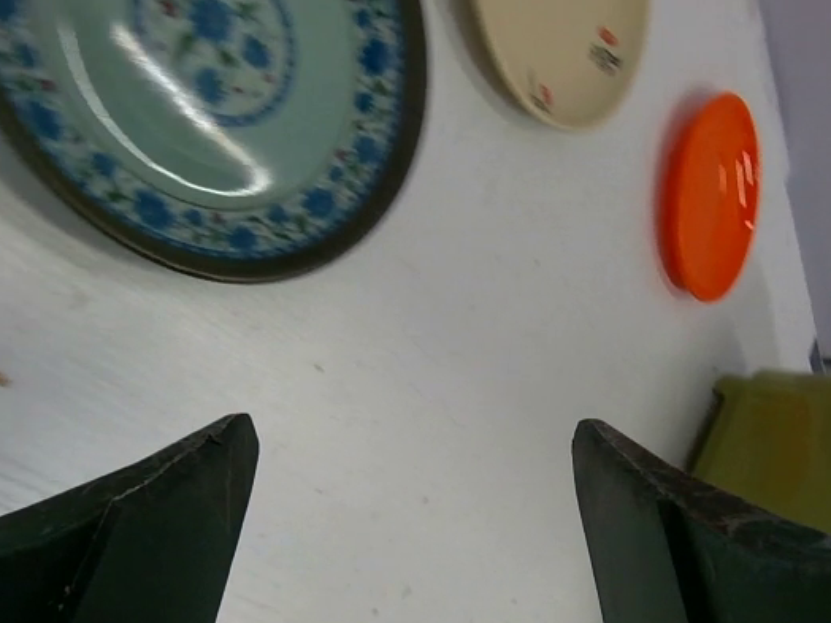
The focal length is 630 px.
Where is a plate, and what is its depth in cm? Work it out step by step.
Pixel: (225, 118)
Edge pixels: (3, 127), (419, 127)
Size in the image = 419 - 3 = 416 px
Actual size ≈ 13.6 cm
Distance = focal length × actual size / size in the image = 630 × 13.6 / 416 = 20.6 cm
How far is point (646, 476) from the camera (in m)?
0.10
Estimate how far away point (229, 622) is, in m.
0.23
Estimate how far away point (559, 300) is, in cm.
35.3
